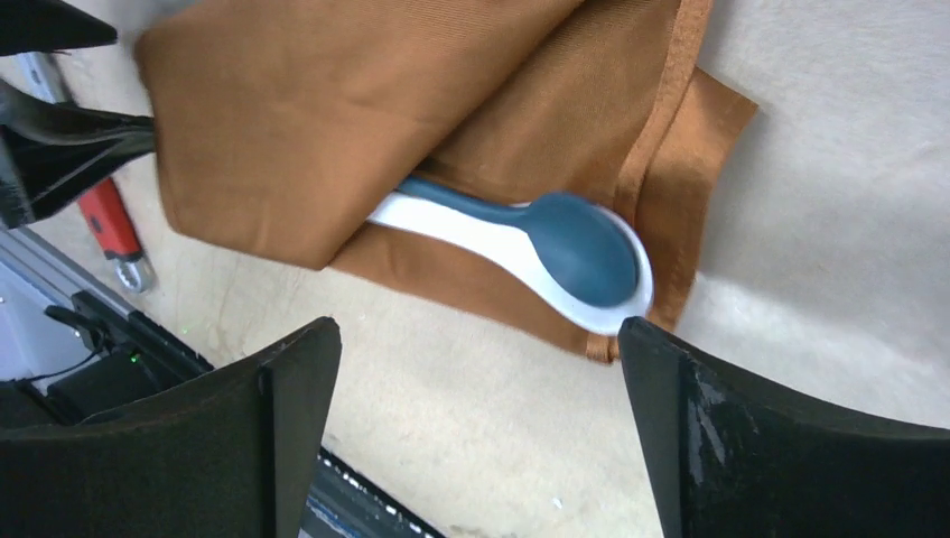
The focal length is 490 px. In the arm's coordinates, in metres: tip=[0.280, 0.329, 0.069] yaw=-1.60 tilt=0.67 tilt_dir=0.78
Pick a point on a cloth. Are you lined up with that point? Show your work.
Cloth: pixel (519, 98)
Going straight down, the gripper lands at: (522, 287)
Error right in the picture: about -0.005 m
Error up in the picture: about 0.064 m
Picture right, in the arm's axes = (cos(yaw), sin(yaw)) = (cos(-1.60), sin(-1.60)) = (-0.029, -1.000)
Picture up, in the arm's axes = (-sin(yaw), cos(yaw)) = (1.000, -0.029)
Move = error right * picture right + error up * picture up = -0.005 * (-0.029, -1.000) + 0.064 * (1.000, -0.029) = (0.064, 0.003) m
New position = tip + move = (0.280, 0.329) + (0.064, 0.003) = (0.344, 0.332) m
Distance to move = sqrt(0.064^2 + 0.003^2) = 0.064 m
Lined up (within 0.02 m)? 0.064 >= 0.02, so no
